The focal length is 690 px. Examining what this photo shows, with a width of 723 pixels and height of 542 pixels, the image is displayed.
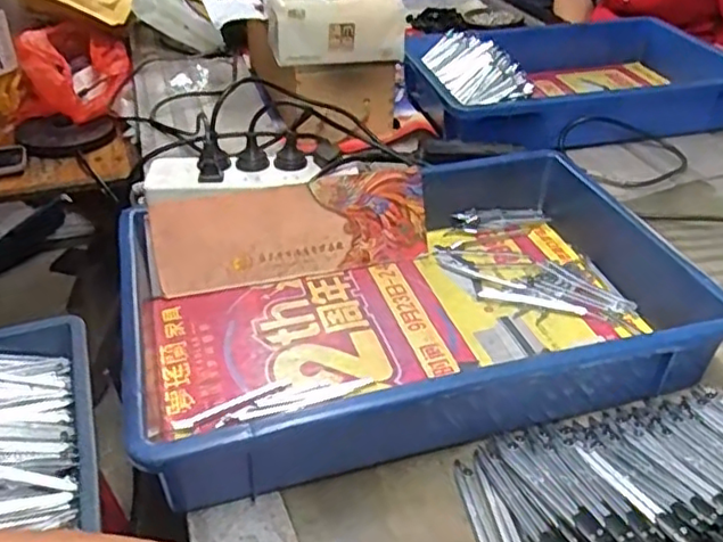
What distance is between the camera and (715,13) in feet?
3.84

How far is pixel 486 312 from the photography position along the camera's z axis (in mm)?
585

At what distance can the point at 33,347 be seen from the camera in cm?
71.2

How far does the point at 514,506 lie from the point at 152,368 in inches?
11.09

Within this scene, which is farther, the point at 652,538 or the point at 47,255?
the point at 47,255

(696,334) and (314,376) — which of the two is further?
(314,376)

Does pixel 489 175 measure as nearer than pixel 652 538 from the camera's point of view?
No

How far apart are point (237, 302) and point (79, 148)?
0.56 m

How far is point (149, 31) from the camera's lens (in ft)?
3.60

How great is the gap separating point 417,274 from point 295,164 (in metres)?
0.20

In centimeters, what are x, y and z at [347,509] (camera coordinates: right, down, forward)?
(-0.8, 15.0, 43.5)

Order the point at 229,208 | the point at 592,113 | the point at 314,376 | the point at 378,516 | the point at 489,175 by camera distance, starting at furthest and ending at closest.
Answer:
the point at 592,113
the point at 489,175
the point at 229,208
the point at 314,376
the point at 378,516

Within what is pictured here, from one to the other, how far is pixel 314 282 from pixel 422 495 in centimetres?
22.8

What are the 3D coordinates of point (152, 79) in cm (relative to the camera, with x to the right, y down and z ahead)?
(-31.4, -28.8, 103.6)

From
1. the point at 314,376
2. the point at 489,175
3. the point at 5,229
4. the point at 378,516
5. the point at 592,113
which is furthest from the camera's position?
the point at 5,229

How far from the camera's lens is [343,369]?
52.6 centimetres

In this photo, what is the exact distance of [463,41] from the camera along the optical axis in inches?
36.21

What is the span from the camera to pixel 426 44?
0.95m

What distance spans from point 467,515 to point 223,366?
0.21 meters

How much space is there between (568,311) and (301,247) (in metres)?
0.24

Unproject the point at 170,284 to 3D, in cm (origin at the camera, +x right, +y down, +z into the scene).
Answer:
(-16.4, 1.1, 59.3)

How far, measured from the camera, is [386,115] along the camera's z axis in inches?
33.84

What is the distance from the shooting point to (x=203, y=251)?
59.7 centimetres
